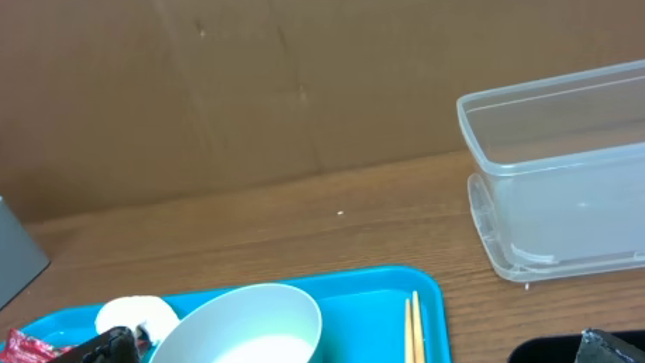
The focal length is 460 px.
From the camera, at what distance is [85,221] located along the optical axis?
73.8cm

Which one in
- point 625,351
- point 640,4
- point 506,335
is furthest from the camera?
point 640,4

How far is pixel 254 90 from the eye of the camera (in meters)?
0.620

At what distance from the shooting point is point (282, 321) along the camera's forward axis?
35.7 cm

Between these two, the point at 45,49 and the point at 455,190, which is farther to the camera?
the point at 45,49

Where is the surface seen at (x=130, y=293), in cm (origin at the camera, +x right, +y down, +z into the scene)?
(-20.7, 12.2, 50.8)

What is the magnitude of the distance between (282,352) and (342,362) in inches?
1.87

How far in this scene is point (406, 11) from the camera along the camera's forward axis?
542mm

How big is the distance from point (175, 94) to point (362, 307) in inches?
16.34

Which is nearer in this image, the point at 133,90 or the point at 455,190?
the point at 455,190

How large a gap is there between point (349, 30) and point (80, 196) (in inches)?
19.95

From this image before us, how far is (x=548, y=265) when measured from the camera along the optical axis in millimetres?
356

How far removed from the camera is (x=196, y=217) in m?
0.644

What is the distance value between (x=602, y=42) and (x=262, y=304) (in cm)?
49.0

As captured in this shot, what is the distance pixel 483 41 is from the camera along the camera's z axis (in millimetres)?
543

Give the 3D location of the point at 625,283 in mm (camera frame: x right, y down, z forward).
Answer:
(230, 77, 327)

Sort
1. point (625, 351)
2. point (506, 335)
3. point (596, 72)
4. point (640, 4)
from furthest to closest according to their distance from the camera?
1. point (640, 4)
2. point (596, 72)
3. point (506, 335)
4. point (625, 351)

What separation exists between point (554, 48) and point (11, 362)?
64.0cm

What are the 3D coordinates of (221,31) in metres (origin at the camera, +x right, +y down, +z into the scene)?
(-0.126, -0.190, 0.589)

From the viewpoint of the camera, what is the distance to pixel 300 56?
58.8 cm

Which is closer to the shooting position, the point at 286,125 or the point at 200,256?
the point at 200,256

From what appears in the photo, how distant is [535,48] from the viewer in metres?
0.537

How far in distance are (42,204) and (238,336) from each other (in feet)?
1.887
